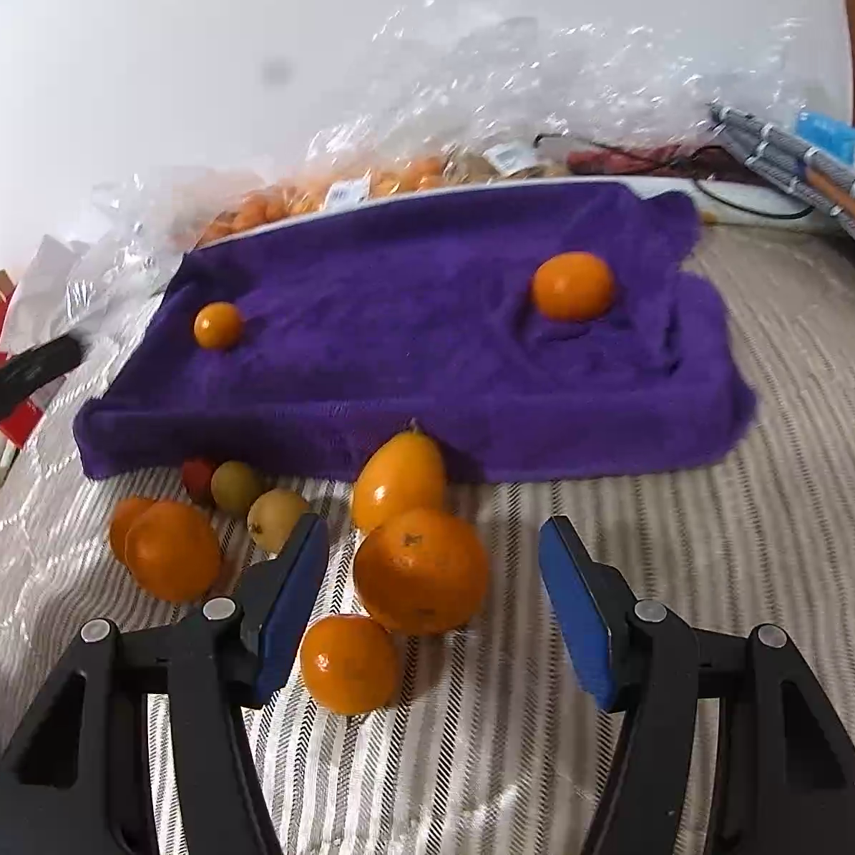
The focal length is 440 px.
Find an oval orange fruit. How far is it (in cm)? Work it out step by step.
Location: (399, 478)
Edge pixels: (350, 496), (443, 462)
Size in pixels = √((443 - 350)² + (496 - 462)²) = 99 px
Physical size ≈ 3.5 cm
Depth = focal length × physical size / size in pixels = 440 × 3.5 / 99 = 15.6 cm
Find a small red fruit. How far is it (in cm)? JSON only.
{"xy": [197, 478], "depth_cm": 18.7}
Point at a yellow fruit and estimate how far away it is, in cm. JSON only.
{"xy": [275, 519], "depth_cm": 15.5}
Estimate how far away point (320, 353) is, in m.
0.25
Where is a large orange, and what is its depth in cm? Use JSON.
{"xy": [422, 571], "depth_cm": 11.4}
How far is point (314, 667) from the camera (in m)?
0.11
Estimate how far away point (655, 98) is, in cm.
27.7
